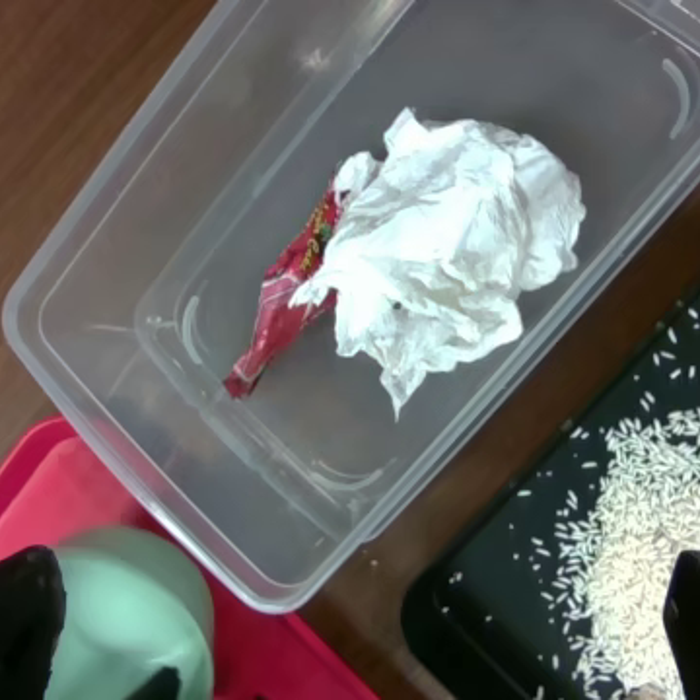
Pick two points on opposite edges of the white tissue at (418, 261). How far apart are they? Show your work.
Physical size: about 13.1 cm
Edges: (336, 339), (540, 147)
Apparent size = sqrt((540 - 336)^2 + (339 - 147)^2) = 280 px
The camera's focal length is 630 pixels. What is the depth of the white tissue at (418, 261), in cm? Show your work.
Distance from the camera = focal length * physical size / apparent size = 630 * 13.1 / 280 = 29.5 cm
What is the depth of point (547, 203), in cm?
28.5
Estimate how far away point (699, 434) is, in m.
0.292
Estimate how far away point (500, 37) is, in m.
0.328
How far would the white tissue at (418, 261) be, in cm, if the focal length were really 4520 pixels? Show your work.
Distance from the camera = focal length * physical size / apparent size = 4520 * 13.1 / 280 = 211.5 cm
